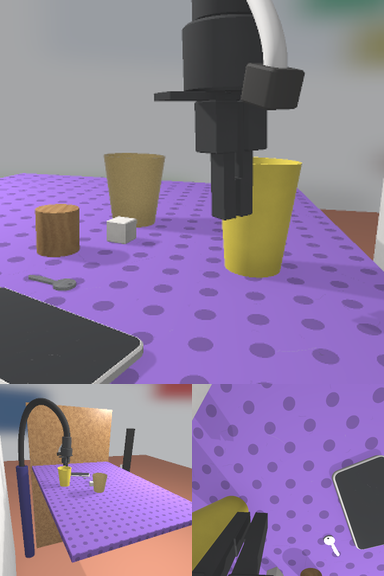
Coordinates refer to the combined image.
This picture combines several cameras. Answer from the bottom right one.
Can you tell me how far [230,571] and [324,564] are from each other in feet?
0.699

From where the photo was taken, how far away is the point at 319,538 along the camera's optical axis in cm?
19.0

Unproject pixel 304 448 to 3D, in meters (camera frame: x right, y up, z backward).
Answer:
(0.024, 0.048, -0.150)

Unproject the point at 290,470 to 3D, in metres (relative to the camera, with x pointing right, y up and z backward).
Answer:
(0.004, 0.016, -0.158)

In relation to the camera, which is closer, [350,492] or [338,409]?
[338,409]

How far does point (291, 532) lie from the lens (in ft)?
0.617

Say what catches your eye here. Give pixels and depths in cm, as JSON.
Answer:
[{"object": "key", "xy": [331, 543], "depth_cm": 18.9}, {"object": "cup", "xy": [192, 535], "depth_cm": 7.7}, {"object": "phone", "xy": [368, 502], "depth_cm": 16.3}]

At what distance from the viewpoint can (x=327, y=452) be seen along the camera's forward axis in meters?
0.152

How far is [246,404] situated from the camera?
0.440 feet

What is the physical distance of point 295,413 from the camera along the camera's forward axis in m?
0.138

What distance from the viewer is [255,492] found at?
0.549 feet

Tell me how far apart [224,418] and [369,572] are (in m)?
0.387

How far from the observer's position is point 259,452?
15.0cm

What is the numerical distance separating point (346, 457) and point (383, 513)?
11.0 cm

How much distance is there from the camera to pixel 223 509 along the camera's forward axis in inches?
4.85

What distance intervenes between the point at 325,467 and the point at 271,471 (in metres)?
0.087

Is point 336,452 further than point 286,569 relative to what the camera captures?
No
